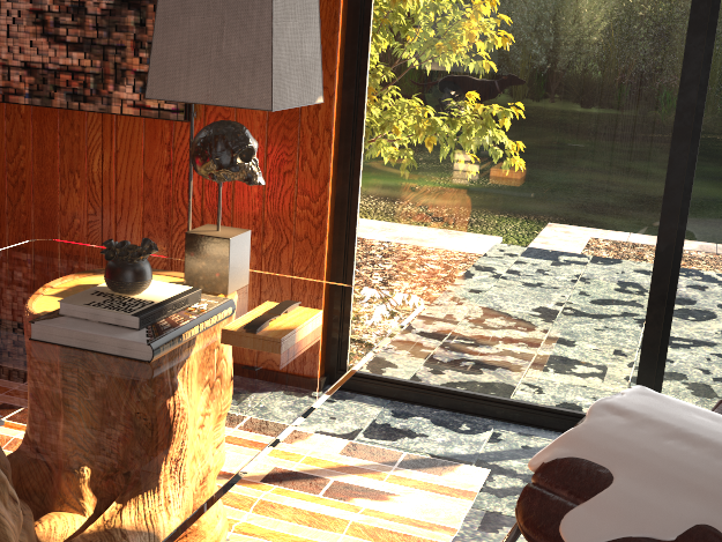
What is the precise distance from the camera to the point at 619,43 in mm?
3129

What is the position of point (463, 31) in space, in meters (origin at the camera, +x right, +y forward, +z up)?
(0.33, 3.27, 0.76)

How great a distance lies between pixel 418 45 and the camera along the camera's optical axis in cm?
332

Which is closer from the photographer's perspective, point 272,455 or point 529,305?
point 272,455

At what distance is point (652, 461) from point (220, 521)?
1.08 m

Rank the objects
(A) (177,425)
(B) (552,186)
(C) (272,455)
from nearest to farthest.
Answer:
(A) (177,425) → (C) (272,455) → (B) (552,186)

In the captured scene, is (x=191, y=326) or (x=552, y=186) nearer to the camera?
(x=191, y=326)

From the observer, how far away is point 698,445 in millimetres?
2028

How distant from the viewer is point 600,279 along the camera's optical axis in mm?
3298

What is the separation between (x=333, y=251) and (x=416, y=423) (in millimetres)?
655

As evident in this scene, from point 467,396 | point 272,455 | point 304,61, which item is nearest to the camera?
point 304,61

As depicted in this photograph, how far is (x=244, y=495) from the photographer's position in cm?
279

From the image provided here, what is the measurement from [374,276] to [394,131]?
51 cm

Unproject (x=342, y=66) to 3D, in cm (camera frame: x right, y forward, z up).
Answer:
(-6, 339, 68)

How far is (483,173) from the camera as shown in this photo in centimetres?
334

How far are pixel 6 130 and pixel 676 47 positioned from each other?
7.82 feet

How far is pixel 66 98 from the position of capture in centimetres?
361

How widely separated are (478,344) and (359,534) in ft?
3.34

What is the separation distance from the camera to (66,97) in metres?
3.61

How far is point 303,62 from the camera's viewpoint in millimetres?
2366

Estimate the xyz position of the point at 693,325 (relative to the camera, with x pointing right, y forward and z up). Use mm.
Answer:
(1051, 3280, -172)

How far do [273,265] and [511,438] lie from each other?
999mm

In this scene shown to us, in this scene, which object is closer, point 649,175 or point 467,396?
point 649,175
